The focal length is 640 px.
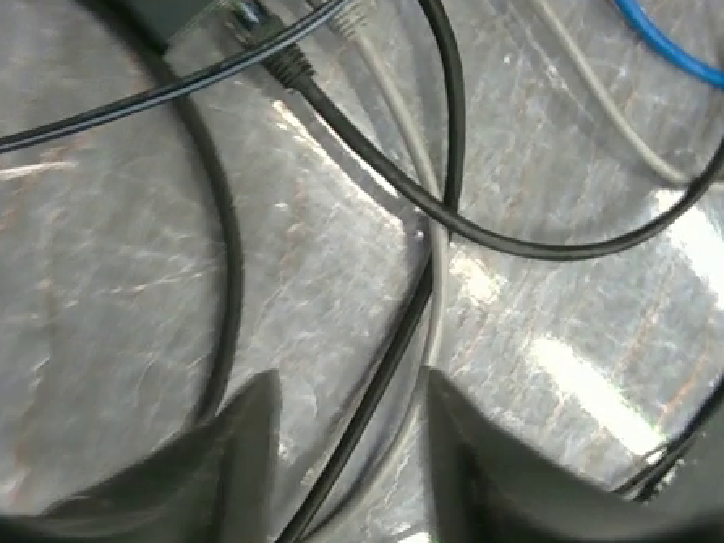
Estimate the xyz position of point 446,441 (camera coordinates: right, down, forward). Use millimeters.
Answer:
(14, 28, 103)

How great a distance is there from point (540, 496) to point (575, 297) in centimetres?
21.5

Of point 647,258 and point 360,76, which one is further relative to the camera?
point 647,258

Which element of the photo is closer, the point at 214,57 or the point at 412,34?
the point at 214,57

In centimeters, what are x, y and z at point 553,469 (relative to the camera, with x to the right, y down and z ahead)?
(2.7, 2.8, 8.9)

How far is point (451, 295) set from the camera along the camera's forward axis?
0.257 m

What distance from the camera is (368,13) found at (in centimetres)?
22.9

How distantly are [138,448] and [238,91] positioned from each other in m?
0.129

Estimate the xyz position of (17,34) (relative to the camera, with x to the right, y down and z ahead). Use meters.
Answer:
(-0.104, -0.071, 0.191)

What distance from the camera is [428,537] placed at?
0.270 m

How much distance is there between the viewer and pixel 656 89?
28.0cm

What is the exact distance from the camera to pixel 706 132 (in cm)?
29.4

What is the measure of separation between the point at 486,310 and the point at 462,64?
98 millimetres

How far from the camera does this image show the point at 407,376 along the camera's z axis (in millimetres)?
255

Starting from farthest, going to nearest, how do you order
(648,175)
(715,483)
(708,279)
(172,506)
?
(715,483) → (708,279) → (648,175) → (172,506)

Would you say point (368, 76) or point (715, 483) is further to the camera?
point (715, 483)

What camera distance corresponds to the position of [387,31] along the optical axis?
9.16 inches

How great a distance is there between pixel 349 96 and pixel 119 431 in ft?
0.471

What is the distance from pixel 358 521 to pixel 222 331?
101 millimetres

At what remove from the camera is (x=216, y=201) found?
21.3cm

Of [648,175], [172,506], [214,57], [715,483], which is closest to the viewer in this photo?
[172,506]

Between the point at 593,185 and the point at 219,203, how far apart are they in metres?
0.160

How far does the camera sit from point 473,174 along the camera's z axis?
9.96 inches
